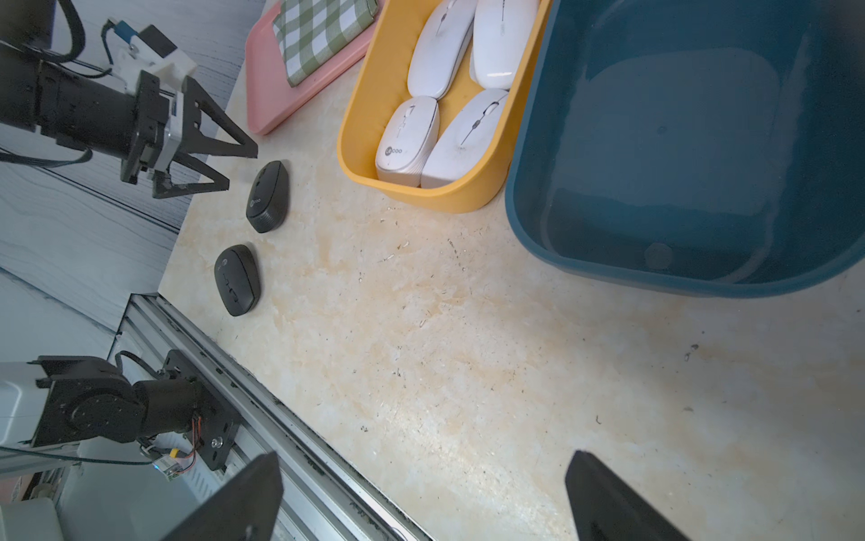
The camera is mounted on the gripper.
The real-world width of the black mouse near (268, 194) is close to 5.2 centimeters.
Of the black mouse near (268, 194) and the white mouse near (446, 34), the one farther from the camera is the black mouse.
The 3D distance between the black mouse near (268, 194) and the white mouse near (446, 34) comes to 26.3 centimeters.
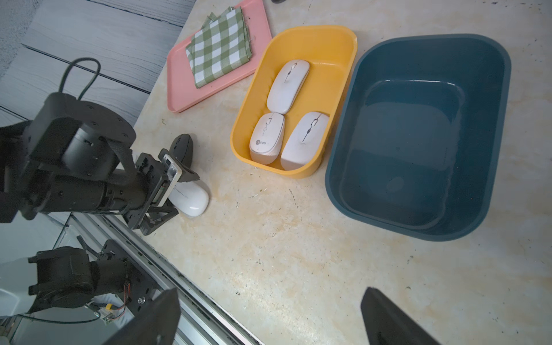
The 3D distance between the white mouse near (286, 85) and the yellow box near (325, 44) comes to 9.1 centimeters.
